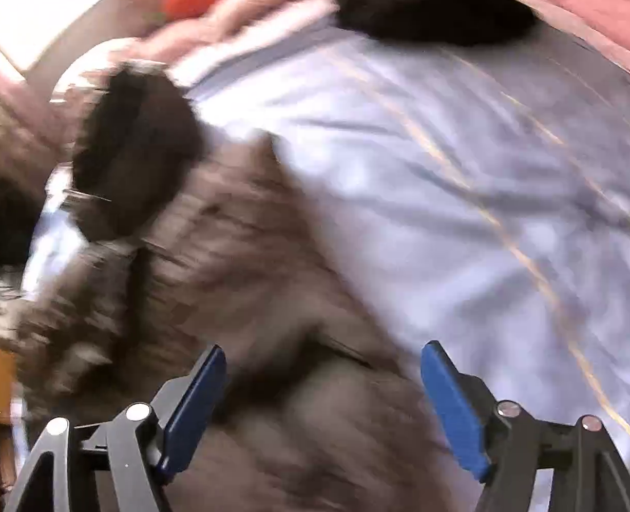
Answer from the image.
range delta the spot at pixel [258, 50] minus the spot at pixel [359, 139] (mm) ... 212
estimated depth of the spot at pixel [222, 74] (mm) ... 508
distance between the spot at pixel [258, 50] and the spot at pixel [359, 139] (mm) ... 384
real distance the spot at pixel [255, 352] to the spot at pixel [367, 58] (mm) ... 391
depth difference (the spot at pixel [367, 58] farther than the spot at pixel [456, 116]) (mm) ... 97
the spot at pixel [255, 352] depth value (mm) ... 198
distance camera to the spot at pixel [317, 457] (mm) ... 149
